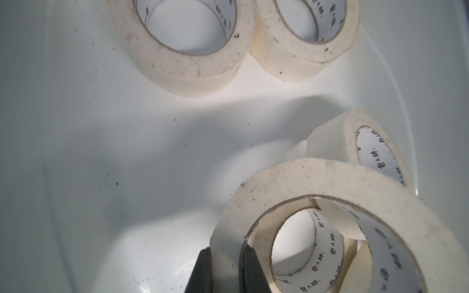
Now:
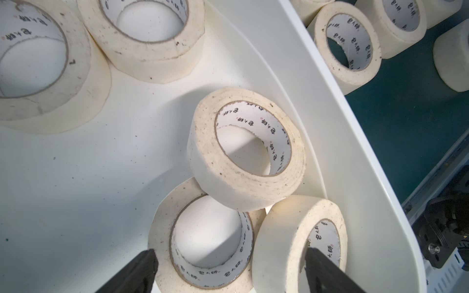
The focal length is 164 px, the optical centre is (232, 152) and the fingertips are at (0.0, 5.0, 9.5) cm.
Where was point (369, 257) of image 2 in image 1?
out of view
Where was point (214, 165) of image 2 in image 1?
[362, 181]
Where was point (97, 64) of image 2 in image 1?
[249, 43]
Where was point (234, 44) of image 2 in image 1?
[365, 65]
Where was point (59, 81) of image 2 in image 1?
[221, 51]
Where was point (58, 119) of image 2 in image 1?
[201, 86]
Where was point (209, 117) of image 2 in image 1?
[352, 136]
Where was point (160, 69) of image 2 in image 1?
[297, 69]
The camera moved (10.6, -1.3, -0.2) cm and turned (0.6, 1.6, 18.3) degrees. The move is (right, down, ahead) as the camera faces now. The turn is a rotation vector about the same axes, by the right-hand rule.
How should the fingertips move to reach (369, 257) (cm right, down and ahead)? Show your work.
Match in image 1: out of view, so can't triangulate
Estimated depth ≈ 17.8 cm
Right of the camera ≈ 14.9 cm
Down from the camera ≈ 10.7 cm
From the fingertips = (right, down, depth) − fingertips = (14.9, 10.7, 17.8) − (0.0, 5.0, 9.5) = (14.9, 5.7, 8.3) cm
If I closed now, would that point be between the fingertips? no
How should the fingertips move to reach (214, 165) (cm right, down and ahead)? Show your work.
Match in image 1: (362, 181)
Lens distortion: small
With the camera's turn undone = (362, 181) rotated by (-0.6, -1.6, -18.3) degrees = (358, 141)
Shift in x = 358 − 214 = 144 px
Pixels from centre = 358 − 232 = 126 px
Depth = (focal length × move right − pixels from centre × move ahead) / shift = (164 × 10.6 − 126 × (-0.2)) / 144 = (1738.4 − (-25.2)) / 144 = 1763.6 / 144 = 12.2 cm
Right of the camera = (x − centre x) × depth / focal length = (214 − 232) × 12.2 / 164 = -1.3 cm
Down from the camera = (y − centre y) × depth / focal length = (165 − 152) × 12.2 / 164 = 1.0 cm
From the fingertips = (right, down, depth) − fingertips = (-1.3, 1.0, 12.2) − (0.0, 5.0, 9.5) = (-1.3, -4.0, 2.7) cm
If I closed now, would that point be between the fingertips? no
